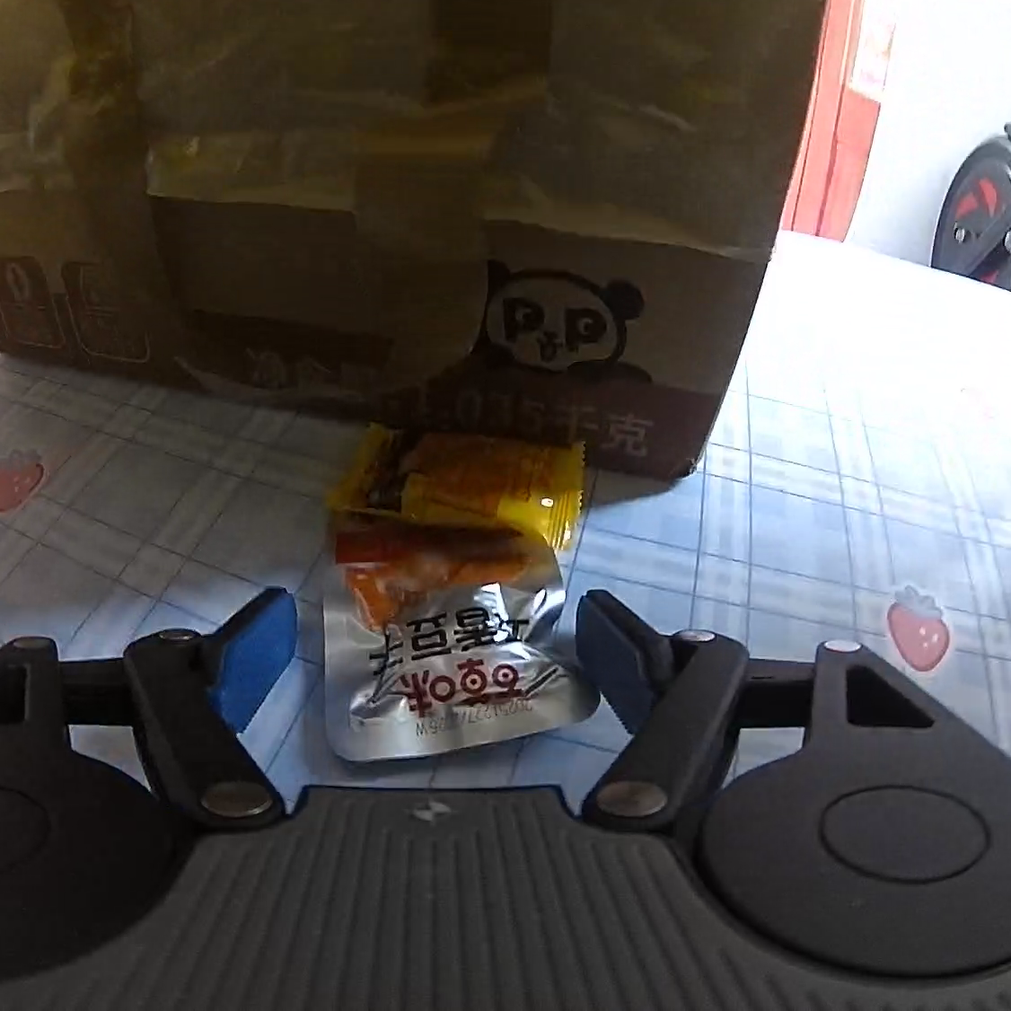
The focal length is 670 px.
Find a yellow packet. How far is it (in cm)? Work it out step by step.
Pixel: (426, 478)
Edges: (357, 458), (580, 498)
Span in the image = √((580 - 357)² + (498 - 458)²) = 227 px
Actual span ≈ 6.6 cm
Depth = focal length × actual span / span in the image = 670 × 6.6 / 227 = 19.5 cm
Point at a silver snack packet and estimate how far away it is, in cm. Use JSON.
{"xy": [461, 664], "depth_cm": 14.4}
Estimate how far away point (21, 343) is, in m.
0.245
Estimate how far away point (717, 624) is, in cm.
16.0
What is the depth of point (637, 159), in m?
0.139
